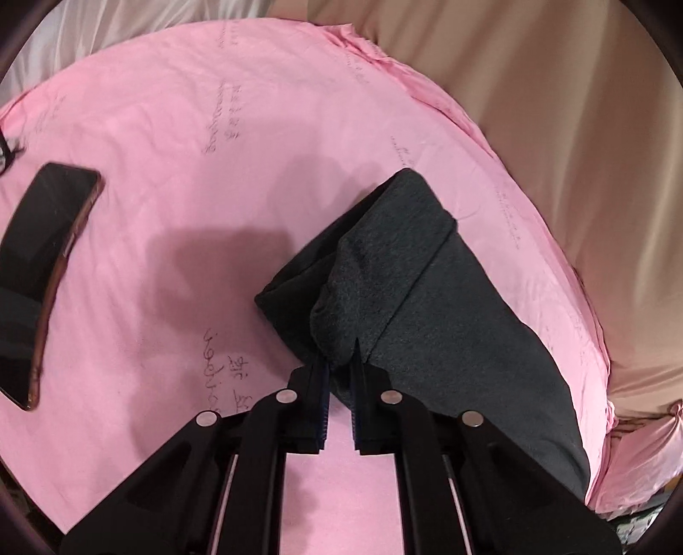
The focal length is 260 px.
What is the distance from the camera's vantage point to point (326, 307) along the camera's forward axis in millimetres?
115

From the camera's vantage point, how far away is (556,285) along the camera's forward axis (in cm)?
38.7

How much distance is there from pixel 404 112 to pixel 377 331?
1.133 feet

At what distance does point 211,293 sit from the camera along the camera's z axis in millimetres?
140

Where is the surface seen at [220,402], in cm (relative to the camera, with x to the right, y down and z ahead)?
(-6.5, 6.7, 12.1)

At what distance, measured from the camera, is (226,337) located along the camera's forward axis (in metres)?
0.136

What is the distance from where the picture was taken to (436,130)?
35.0 centimetres

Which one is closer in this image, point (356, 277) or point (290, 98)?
point (356, 277)

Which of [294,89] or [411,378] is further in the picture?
[294,89]

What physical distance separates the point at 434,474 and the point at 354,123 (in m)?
0.310

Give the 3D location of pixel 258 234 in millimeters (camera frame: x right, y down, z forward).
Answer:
(-53, -30, 168)

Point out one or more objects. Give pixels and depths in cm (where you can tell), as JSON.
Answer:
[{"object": "pink bed sheet", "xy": [192, 127], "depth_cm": 16.7}, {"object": "phone", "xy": [46, 255]}, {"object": "dark pants", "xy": [427, 299], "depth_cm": 15.8}]

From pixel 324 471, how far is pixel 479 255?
27.3cm

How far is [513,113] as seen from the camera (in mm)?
290

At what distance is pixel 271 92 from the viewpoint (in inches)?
8.74

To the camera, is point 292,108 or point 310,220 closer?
point 310,220

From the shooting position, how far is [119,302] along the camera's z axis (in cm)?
11.2

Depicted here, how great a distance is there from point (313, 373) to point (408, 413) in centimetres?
4.0
